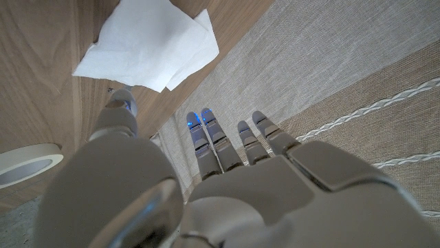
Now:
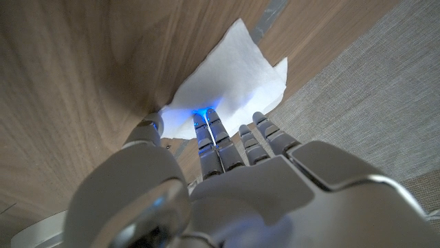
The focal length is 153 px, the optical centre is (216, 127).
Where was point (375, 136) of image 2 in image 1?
[284, 83]
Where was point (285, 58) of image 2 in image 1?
[205, 10]
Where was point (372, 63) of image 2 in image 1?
[286, 21]
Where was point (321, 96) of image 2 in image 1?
[253, 50]
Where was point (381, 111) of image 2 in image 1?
[289, 63]
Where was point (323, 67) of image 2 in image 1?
[254, 21]
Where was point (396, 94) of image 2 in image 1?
[298, 49]
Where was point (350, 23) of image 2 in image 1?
out of view
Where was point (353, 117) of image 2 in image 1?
[272, 68]
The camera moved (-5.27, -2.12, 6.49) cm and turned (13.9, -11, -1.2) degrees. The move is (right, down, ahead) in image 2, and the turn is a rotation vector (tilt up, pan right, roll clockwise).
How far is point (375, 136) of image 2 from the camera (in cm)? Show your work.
Match in image 1: (284, 83)
Lens distortion: small
Without the rotation = (284, 83) rotated by (-13.9, 11, 1.2) degrees = (320, 121)
Parallax in x = 320 - 375 = -55 px
Pixels from centre = 320 - 216 = 104 px
Depth = (focal length × move right - pixels from centre × move ahead) / parallax = (153 × (-5.27) - 104 × 6.49) / (-55) = (-806.31 - 674.96) / (-55) = -1481.27 / (-55) = 26.9 cm
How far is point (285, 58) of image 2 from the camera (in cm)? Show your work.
Match in image 1: (205, 10)
Lens distortion: small, but non-square pixels can throw off triangulation
Estimated depth ≈ 19.0 cm
